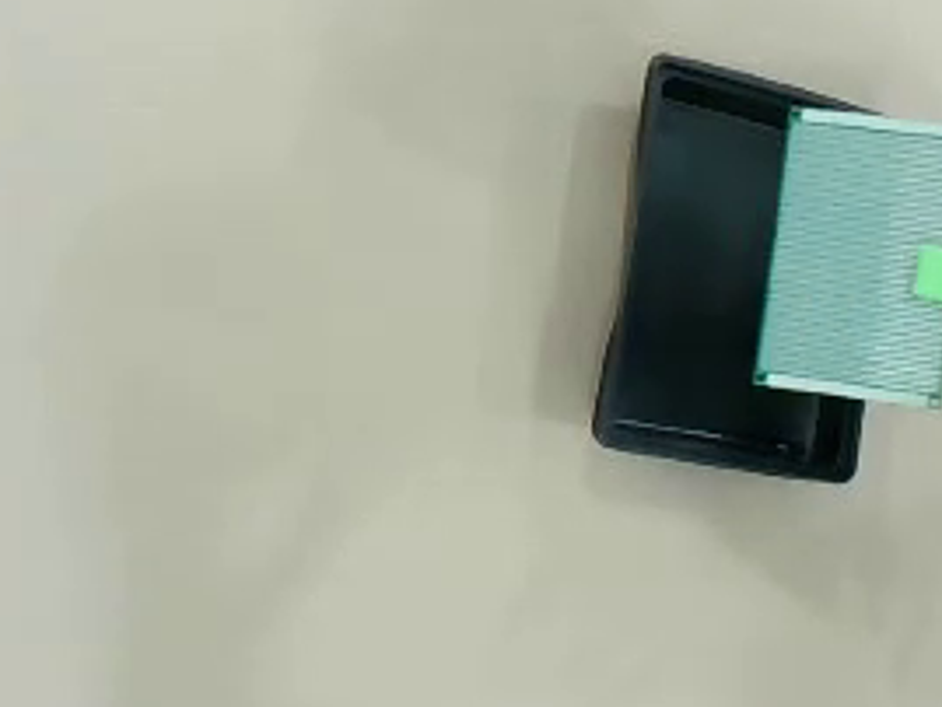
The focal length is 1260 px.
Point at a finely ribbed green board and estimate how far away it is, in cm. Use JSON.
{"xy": [877, 190], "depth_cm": 51.8}
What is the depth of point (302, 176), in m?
0.553
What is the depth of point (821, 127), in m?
0.532
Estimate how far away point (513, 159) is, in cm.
58.7
